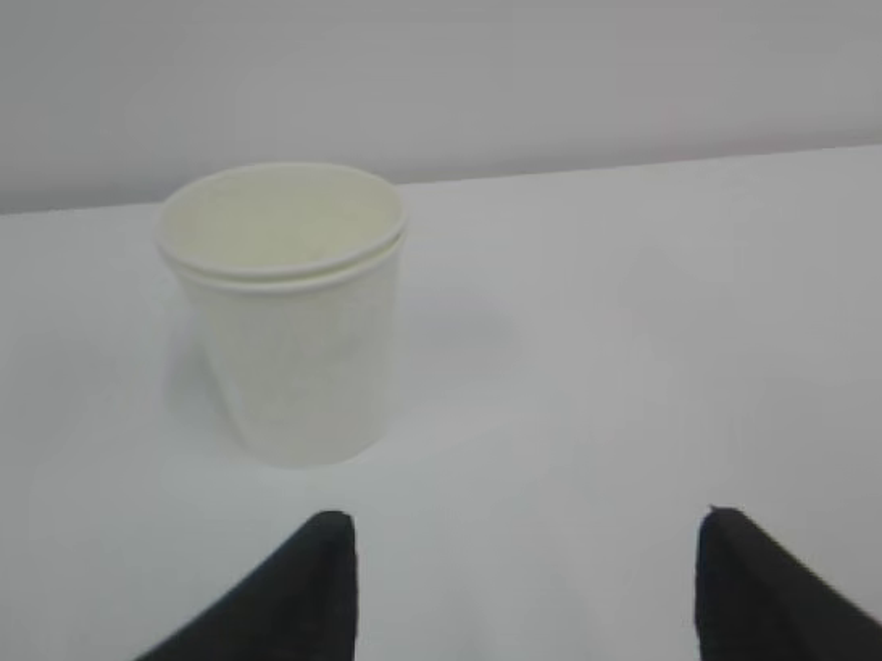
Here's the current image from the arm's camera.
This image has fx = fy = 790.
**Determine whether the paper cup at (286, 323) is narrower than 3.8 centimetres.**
no

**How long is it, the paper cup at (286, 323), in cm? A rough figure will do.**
10 centimetres

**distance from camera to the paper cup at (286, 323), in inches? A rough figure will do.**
9 inches

